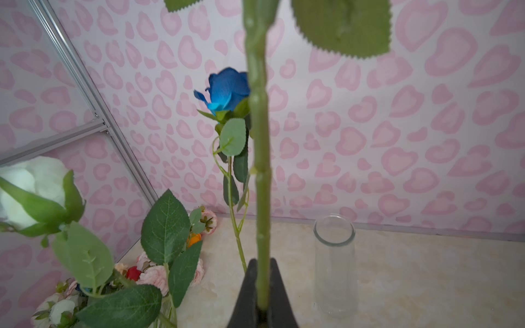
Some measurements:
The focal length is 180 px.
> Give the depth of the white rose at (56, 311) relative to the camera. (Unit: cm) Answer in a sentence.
The camera is 42.2 cm from the white rose at (56, 311).
